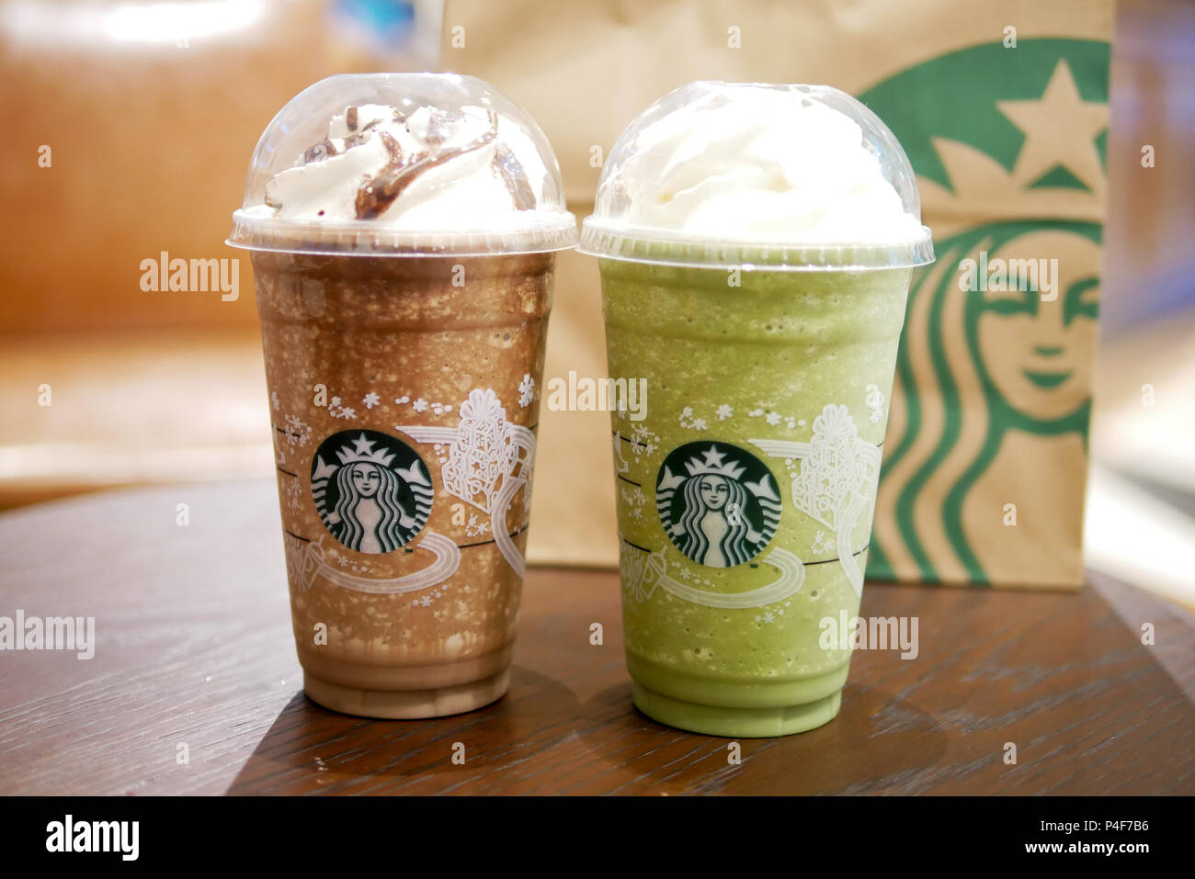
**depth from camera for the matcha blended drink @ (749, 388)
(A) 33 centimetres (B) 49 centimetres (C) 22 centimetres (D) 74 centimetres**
(B) 49 centimetres

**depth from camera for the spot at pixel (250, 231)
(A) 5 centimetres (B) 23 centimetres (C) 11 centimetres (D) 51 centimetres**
(D) 51 centimetres

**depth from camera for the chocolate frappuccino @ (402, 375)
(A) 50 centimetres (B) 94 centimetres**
(A) 50 centimetres

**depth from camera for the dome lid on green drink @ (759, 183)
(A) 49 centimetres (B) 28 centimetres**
(A) 49 centimetres

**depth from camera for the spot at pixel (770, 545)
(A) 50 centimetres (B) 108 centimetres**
(A) 50 centimetres

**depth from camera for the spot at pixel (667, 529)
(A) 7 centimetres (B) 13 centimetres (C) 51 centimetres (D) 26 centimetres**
(C) 51 centimetres

